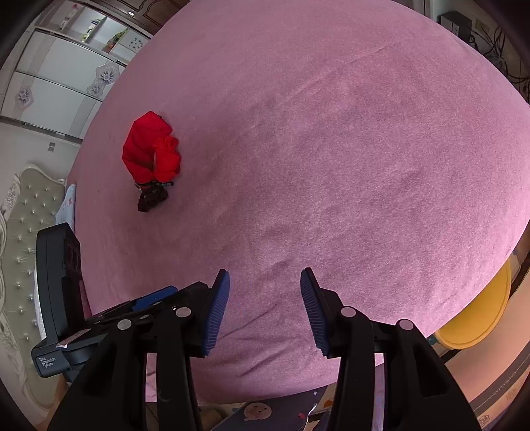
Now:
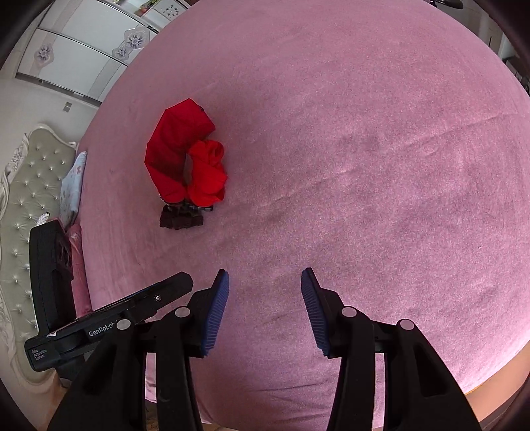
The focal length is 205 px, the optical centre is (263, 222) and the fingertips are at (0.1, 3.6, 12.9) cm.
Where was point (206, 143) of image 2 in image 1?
[164, 138]
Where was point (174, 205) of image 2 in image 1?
[145, 186]
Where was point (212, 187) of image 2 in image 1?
[170, 166]
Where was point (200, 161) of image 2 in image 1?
[160, 150]
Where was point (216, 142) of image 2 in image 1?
[171, 137]
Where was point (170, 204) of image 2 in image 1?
[142, 186]
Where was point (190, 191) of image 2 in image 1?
[155, 172]
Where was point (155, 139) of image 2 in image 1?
[128, 143]
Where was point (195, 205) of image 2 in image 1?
[159, 182]
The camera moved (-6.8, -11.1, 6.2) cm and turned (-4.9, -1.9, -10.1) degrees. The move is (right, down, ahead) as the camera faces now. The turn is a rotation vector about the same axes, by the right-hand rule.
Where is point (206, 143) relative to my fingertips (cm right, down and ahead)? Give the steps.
In image 1: (164, 138)
Lens distortion: too large to triangulate
Estimated depth: about 27.1 cm
Right of the camera: about -8.2 cm
Down from the camera: about -11.4 cm
From the fingertips = (right, down, depth) - fingertips = (-8.2, -11.4, 27.1) - (0.1, 3.6, 12.9) = (-8.3, -15.0, 14.2) cm
Is that point where the fingertips would close? no
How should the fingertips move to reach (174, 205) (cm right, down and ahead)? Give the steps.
In image 1: (145, 186)
Lens distortion: too large to triangulate
Estimated depth: about 27.9 cm
Right of the camera: about -13.1 cm
Down from the camera: about -2.6 cm
From the fingertips = (right, down, depth) - fingertips = (-13.1, -2.6, 27.9) - (0.1, 3.6, 12.9) = (-13.2, -6.2, 15.0) cm
Is that point where the fingertips would close? no
